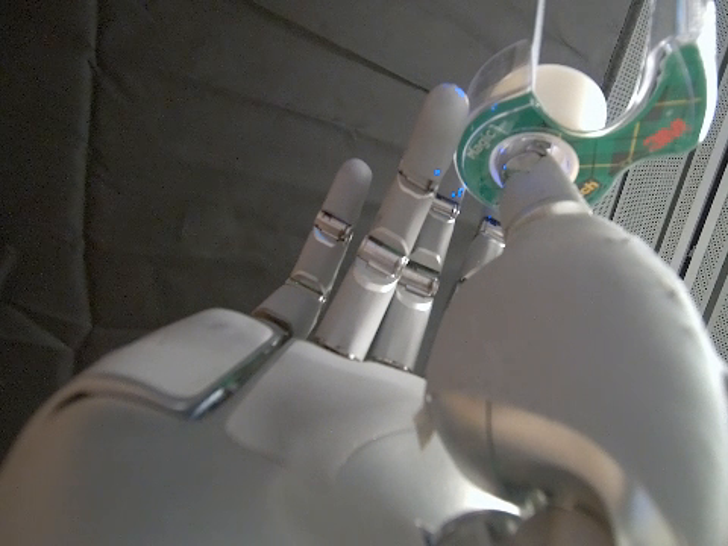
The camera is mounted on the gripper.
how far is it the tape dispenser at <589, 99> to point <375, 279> 88 mm
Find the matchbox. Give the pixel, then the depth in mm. no matchbox in view
